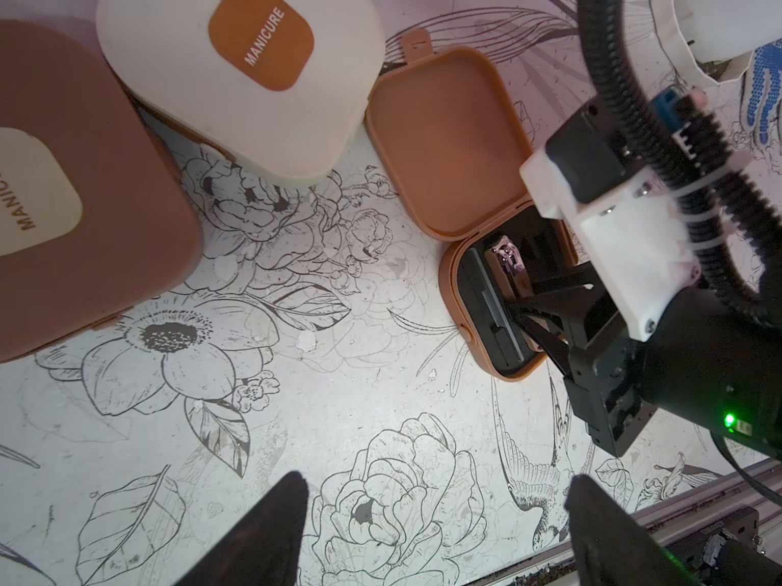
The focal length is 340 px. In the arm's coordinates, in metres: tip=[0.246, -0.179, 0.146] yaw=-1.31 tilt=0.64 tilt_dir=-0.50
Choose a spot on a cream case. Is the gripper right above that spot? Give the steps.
Cream case: at (333, 121)
Going straight down, the gripper lands at: (341, 381)
Gap right in the picture ≈ -0.008 m
Gap up in the picture ≈ 0.139 m
Picture right, in the arm's axes = (cos(yaw), sin(yaw)) = (cos(-1.31), sin(-1.31)) = (0.258, -0.966)
Picture up, in the arm's axes = (-sin(yaw), cos(yaw)) = (0.966, 0.258)
Move = gap right × picture right + gap up × picture up = -0.008 × (0.258, -0.966) + 0.139 × (0.966, 0.258) = (0.132, 0.044) m
Goal = tip + move = (0.246, -0.179) + (0.132, 0.044) = (0.378, -0.135) m
Distance to move = √(0.132² + 0.044²) = 0.139 m
Lined up (within 0.02 m)? 0.139 ≥ 0.02, so no
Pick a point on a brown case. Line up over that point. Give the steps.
Brown case: at (47, 185)
Going straight down, the gripper lands at: (341, 381)
Gap right in the picture ≈ -0.119 m
Gap up in the picture ≈ 0.093 m
Picture right, in the arm's axes = (cos(yaw), sin(yaw)) = (cos(-1.31), sin(-1.31)) = (0.258, -0.966)
Picture up, in the arm's axes = (-sin(yaw), cos(yaw)) = (0.966, 0.258)
Move = gap right × picture right + gap up × picture up = -0.119 × (0.258, -0.966) + 0.093 × (0.966, 0.258) = (0.059, 0.139) m
Goal = tip + move = (0.246, -0.179) + (0.059, 0.139) = (0.305, -0.040) m
Distance to move = √(0.059² + 0.139²) = 0.151 m
Lined up before moving (within 0.02 m)? 0.151 ≥ 0.02, so no
